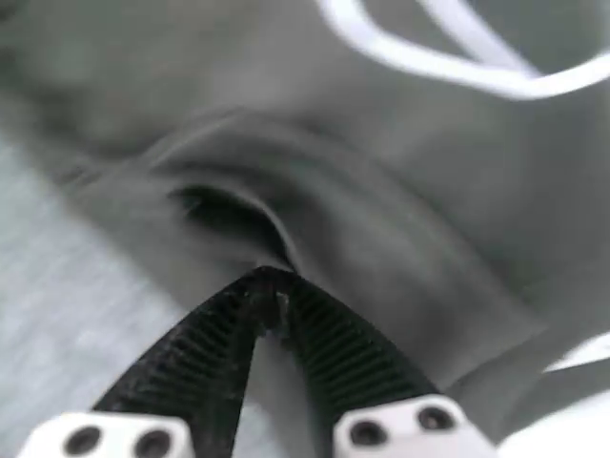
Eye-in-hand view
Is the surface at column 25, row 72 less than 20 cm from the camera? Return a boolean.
true
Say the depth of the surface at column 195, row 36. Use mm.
The depth is 111 mm.
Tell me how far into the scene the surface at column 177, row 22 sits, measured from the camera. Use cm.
Roughly 10.9 cm.
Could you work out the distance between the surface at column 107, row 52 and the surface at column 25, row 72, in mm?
About 24 mm apart.
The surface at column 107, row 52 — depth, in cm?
11.3 cm.
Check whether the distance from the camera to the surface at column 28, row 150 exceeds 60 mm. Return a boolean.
true
